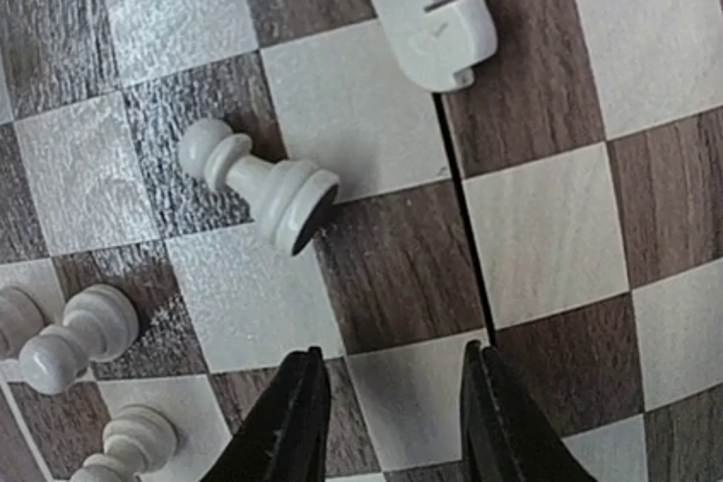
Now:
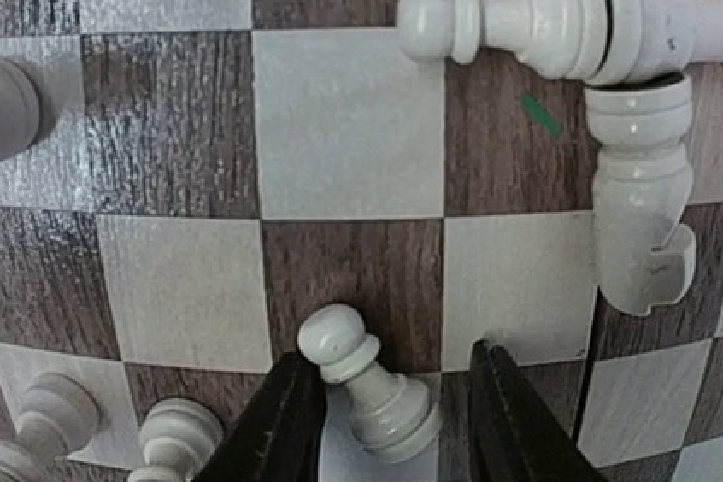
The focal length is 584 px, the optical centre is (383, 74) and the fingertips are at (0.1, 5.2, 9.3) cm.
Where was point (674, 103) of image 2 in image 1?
out of view
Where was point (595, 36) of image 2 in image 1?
out of view
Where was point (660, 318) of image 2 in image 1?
[523, 122]
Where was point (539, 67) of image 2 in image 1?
out of view
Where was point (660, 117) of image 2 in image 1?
out of view
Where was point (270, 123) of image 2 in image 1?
[117, 7]
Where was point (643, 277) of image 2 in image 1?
[430, 44]
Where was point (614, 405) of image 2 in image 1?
[511, 236]
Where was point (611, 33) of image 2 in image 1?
out of view
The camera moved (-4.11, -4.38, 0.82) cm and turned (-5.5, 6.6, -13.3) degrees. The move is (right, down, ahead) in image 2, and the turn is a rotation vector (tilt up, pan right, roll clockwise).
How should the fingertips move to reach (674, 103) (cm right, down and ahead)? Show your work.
Same point in image 1: out of view, so can't triangulate
Depth by eye ≈ 7.4 cm
Right of the camera ≈ 4.0 cm
Down from the camera ≈ 0.4 cm
Offset = (right, down, depth) - fingertips = (4.0, 0.4, 7.4) - (0.1, 5.2, 9.3) = (3.9, -4.8, -1.9) cm
Would closing now pinch that exact spot? no
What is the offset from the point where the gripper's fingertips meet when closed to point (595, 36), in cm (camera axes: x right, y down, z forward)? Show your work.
Same point in image 1: out of view, so can't triangulate
Depth by eye ≈ 7.3 cm
Right of the camera = (x - centre x) · depth / focal length = (595 - 383) · 7.3 / 584 = 2.6 cm
Down from the camera = (y - centre y) · depth / focal length = (36 - 74) · 7.3 / 584 = -0.5 cm
Offset = (right, down, depth) - fingertips = (2.6, -0.5, 7.3) - (0.1, 5.2, 9.3) = (2.5, -5.7, -2.0) cm
Would closing now pinch that exact spot? no
